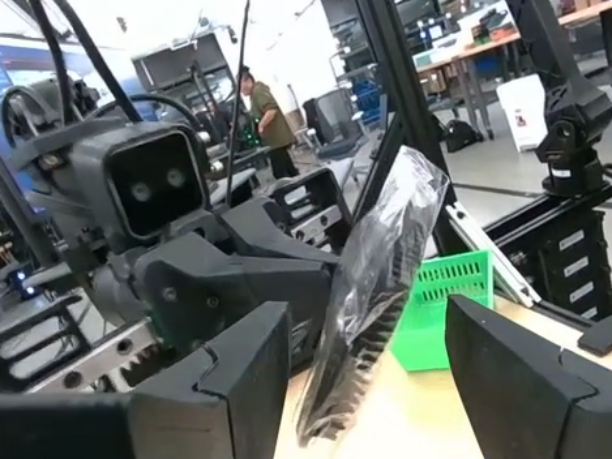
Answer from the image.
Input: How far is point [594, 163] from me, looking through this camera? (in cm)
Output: 57.7 cm
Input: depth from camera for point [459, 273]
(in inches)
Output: 19.4 in
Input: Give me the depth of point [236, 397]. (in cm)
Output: 6.4 cm
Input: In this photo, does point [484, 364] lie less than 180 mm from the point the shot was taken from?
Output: Yep
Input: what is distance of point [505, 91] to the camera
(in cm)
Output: 344.1 cm
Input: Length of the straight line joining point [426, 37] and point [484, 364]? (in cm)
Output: 548.2 cm
